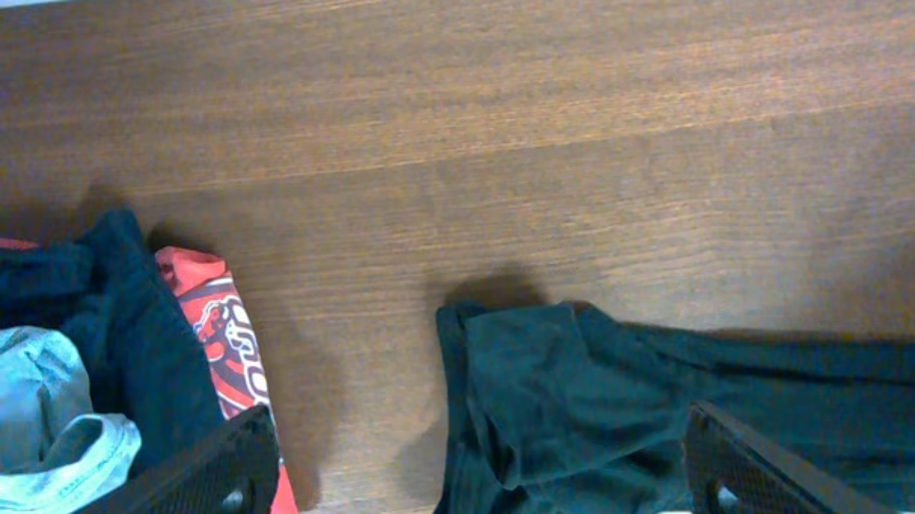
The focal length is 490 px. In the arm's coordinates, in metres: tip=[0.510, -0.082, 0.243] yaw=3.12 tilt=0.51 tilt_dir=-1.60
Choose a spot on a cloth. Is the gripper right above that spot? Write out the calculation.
Cloth: pixel (575, 385)
Spot straight below the gripper: (479, 329)
Error right in the image: about 0.062 m
Error up in the image: about -0.036 m
Image right, in the arm's axes = (cos(yaw), sin(yaw)) = (cos(3.12), sin(3.12)) = (-1.000, 0.022)
Image up, in the arm's axes = (-sin(yaw), cos(yaw)) = (-0.022, -1.000)
Move = error right * image right + error up * image up = 0.062 * (-1.000, 0.022) + (-0.036) * (-0.022, -1.000) = (-0.061, 0.037) m
Target = tip + move = (0.510, -0.082) + (-0.061, 0.037) = (0.449, -0.045) m
Length of the move = sqrt((-0.061)^2 + 0.037^2) = 0.071 m
Lined up (within 0.02 m)? 0.071 >= 0.02, so no
